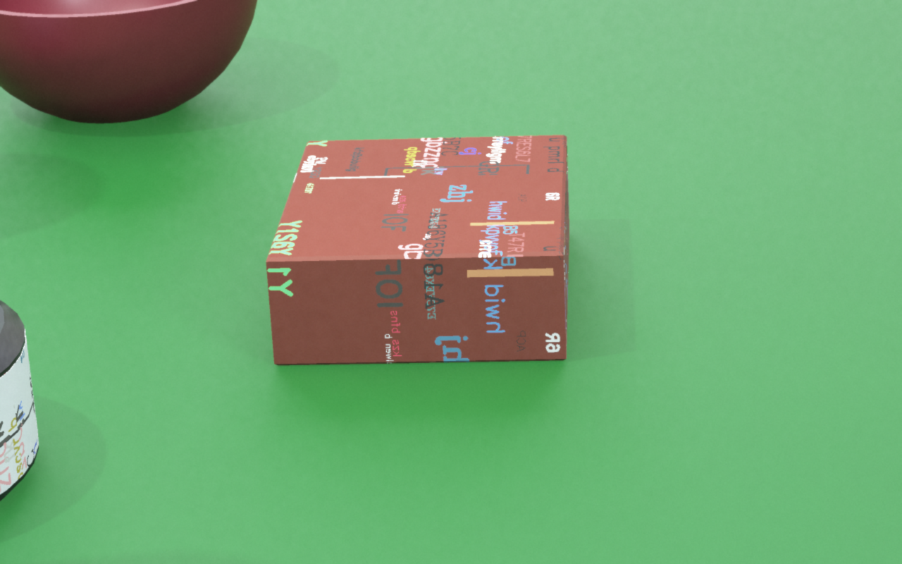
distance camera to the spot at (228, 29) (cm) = 73.2
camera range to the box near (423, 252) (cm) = 55.2
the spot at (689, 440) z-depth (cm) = 51.7
